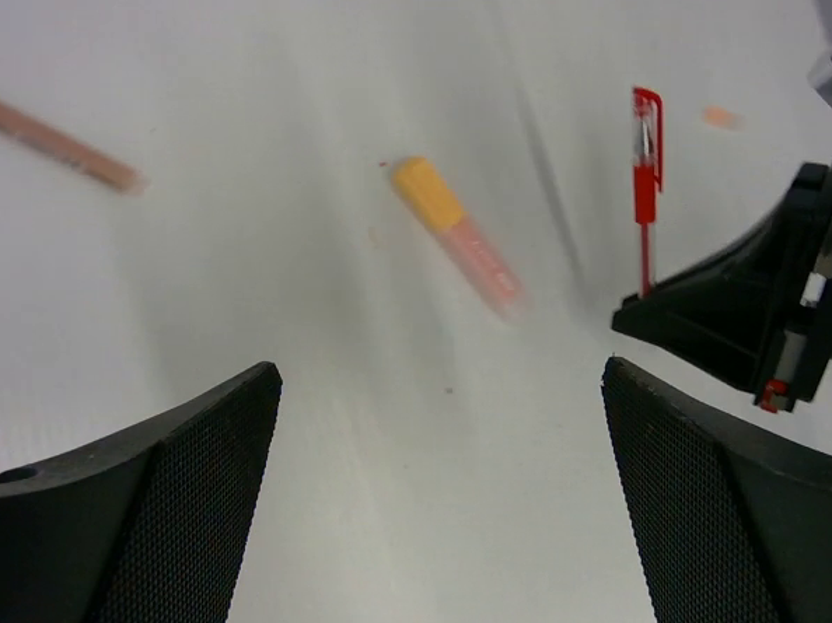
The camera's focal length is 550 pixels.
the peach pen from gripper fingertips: 21.5 centimeters
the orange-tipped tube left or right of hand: Right
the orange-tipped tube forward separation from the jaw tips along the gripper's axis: 15.4 centimeters
